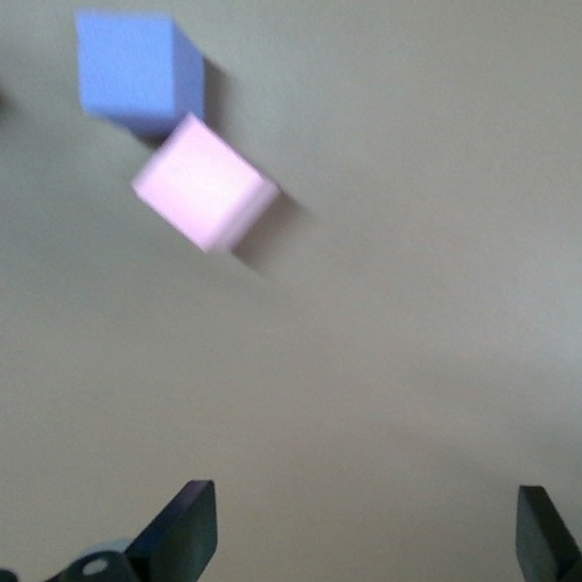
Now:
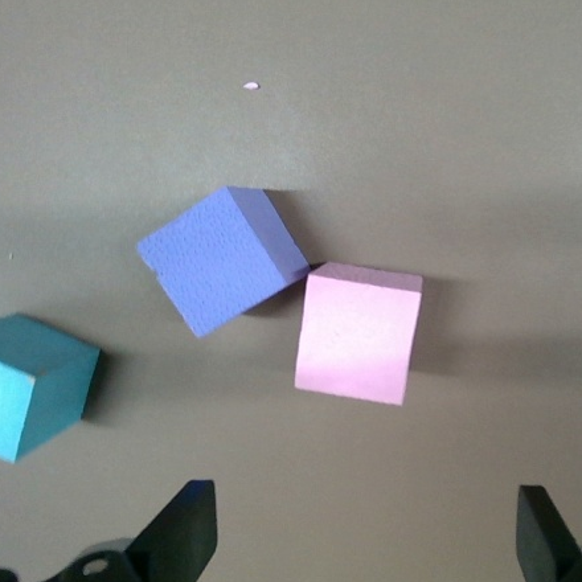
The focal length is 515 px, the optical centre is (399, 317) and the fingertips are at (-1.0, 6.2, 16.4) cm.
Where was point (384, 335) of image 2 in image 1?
[218, 189]
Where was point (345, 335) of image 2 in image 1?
[190, 171]
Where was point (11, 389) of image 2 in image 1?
out of view
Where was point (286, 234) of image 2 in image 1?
[199, 95]
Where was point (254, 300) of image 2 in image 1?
[142, 112]
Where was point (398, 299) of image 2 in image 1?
[243, 171]
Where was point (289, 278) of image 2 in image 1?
[177, 113]
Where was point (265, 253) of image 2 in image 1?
[171, 85]
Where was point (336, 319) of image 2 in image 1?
[190, 156]
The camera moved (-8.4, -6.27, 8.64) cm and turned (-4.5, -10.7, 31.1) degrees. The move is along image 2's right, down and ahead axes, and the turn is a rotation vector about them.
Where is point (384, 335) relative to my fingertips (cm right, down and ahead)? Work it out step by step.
Same point in image 1: (218, 189)
Lens distortion: small
Corrected for the turn = (218, 189) rotated by (4.5, 10.7, -31.1) degrees = (266, 239)
Shift in x = 266 - 384 = -118 px
Pixels from centre = 266 - 399 = -133 px
Depth = (focal length * move right - pixels from centre * move ahead) / shift = (515 * (-8.4) - (-133) * 8.64) / (-118) = (-4326 - (-1149.12)) / (-118) = -3176.88 / (-118) = 26.9 cm
Right of the camera = (x - centre x) * depth / focal length = (384 - 399) * 26.9 / 515 = -0.8 cm
Down from the camera = (y - centre y) * depth / focal length = (335 - 317) * 26.9 / 515 = 0.9 cm
From the fingertips = (right, down, depth) - fingertips = (-0.8, 0.9, 26.9) - (-1.0, 6.2, 16.4) = (0.2, -5.3, 10.5) cm
Between the fingers? no
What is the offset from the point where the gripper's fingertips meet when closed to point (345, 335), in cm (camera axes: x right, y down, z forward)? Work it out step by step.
Same point in image 1: (190, 171)
Lens distortion: small
Corrected for the turn = (190, 171) rotated by (4.5, 10.7, -31.1) degrees = (236, 239)
Shift in x = 236 - 345 = -109 px
Pixels from centre = 236 - 399 = -163 px
Depth = (focal length * move right - pixels from centre * move ahead) / shift = (515 * (-8.4) - (-163) * 8.64) / (-109) = (-4326 - (-1408.32)) / (-109) = -2917.68 / (-109) = 26.8 cm
Right of the camera = (x - centre x) * depth / focal length = (345 - 399) * 26.8 / 515 = -2.8 cm
Down from the camera = (y - centre y) * depth / focal length = (335 - 317) * 26.8 / 515 = 0.9 cm
From the fingertips = (right, down, depth) - fingertips = (-2.8, 0.9, 26.8) - (-1.0, 6.2, 16.4) = (-1.8, -5.3, 10.4) cm
Between the fingers? no
